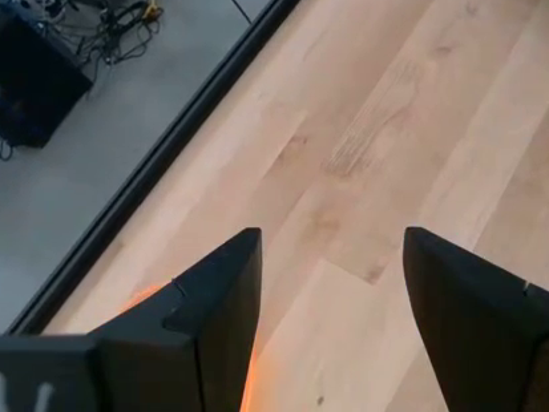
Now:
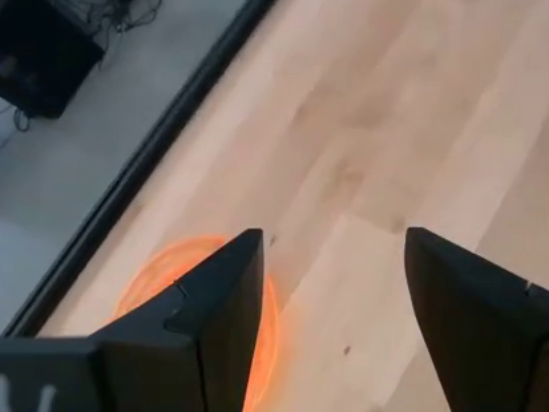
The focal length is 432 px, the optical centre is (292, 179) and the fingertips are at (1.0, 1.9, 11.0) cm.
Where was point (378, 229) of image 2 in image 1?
[354, 276]
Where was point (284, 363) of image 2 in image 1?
[259, 409]
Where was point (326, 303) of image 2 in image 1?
[302, 350]
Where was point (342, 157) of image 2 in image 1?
[320, 204]
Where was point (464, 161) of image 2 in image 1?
[437, 211]
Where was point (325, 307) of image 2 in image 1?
[300, 354]
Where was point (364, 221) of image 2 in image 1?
[341, 268]
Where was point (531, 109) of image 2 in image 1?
[500, 162]
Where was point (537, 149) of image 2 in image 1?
[505, 200]
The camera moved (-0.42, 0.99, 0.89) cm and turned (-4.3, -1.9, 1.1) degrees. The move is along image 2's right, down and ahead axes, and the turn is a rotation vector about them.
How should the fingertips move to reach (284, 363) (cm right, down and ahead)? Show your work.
In image 1: (259, 409)
Lens distortion: small
Without the rotation = (259, 409) rotated by (4.3, 1.9, -1.1) degrees = (278, 369)
Parallax in x = 278 - 284 = -6 px, too small to triangulate
Depth ≈ 29.0 cm
Right of the camera ≈ -0.5 cm
Down from the camera ≈ 12.5 cm
From the fingertips = (right, down, depth) - fingertips = (-0.5, 12.5, 29.0) - (1.0, 1.9, 11.0) = (-1.5, 10.6, 18.0) cm
Would closing now pinch that exact spot? no
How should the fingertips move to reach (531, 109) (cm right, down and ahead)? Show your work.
In image 1: (500, 162)
Lens distortion: small
Without the rotation = (500, 162) rotated by (4.3, 1.9, -1.1) degrees = (519, 125)
Parallax in y = 125 - 109 = 16 px
Pixels from centre = 125 - 179 = -54 px
Depth = (focal length · move down - pixels from centre · move ahead) / parallax = (432 · 0.99 - (-54) · 0.89) / 16 = (427.68 - (-48.06)) / 16 = 475.74 / 16 = 29.7 cm
Right of the camera = (x - centre x) · depth / focal length = (531 - 292) · 29.7 / 432 = 16.4 cm
Down from the camera = (y - centre y) · depth / focal length = (109 - 179) · 29.7 / 432 = -4.8 cm
From the fingertips = (right, down, depth) - fingertips = (16.4, -4.8, 29.7) - (1.0, 1.9, 11.0) = (15.4, -6.7, 18.7) cm
Would closing now pinch that exact spot? no
